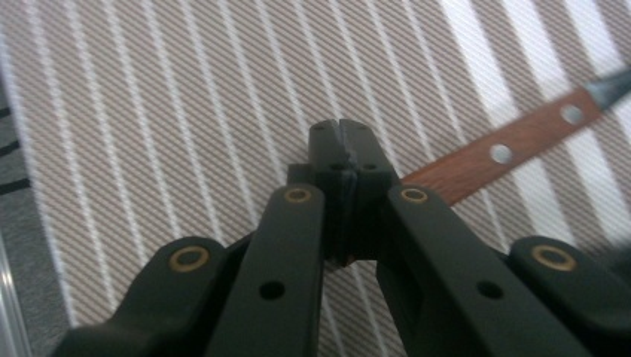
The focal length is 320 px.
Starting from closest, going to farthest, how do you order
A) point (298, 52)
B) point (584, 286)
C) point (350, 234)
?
point (584, 286) → point (350, 234) → point (298, 52)

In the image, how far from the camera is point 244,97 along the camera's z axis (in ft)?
0.349

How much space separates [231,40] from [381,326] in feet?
0.345

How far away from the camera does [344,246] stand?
88 mm

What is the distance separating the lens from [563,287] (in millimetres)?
55

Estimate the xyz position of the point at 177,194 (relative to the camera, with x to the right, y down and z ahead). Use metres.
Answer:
(-0.044, 0.005, 0.102)

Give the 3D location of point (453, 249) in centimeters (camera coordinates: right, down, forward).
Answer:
(2.6, 1.4, 6.2)

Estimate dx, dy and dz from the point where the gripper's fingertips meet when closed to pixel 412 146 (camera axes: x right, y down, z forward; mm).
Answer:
(28, -6, 1)

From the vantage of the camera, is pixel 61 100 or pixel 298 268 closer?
pixel 298 268

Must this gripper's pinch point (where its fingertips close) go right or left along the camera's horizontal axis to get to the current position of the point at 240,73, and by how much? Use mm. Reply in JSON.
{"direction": "left", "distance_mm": 30}

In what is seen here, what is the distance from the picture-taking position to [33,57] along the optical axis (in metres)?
0.103

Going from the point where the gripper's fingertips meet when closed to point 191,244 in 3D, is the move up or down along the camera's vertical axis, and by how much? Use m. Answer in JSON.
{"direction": "down", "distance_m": 0.018}

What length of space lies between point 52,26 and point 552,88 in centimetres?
17.1

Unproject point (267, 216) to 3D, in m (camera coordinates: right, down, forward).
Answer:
(-0.011, 0.008, 0.071)

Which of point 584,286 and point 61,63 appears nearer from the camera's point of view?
point 584,286

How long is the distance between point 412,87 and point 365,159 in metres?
0.043

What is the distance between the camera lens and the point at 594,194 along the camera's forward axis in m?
0.110

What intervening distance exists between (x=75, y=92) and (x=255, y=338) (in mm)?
102

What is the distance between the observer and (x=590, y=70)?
115 millimetres

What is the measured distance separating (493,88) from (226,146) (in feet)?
0.307

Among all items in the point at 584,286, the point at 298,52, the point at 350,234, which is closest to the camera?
the point at 584,286

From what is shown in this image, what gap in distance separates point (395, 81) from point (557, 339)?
0.086 m

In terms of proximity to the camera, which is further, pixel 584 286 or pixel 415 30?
pixel 415 30

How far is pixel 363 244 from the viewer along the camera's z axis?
0.289 ft

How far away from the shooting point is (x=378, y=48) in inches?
4.38

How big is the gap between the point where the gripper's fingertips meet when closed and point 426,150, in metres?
0.033

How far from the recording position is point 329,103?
4.25 inches
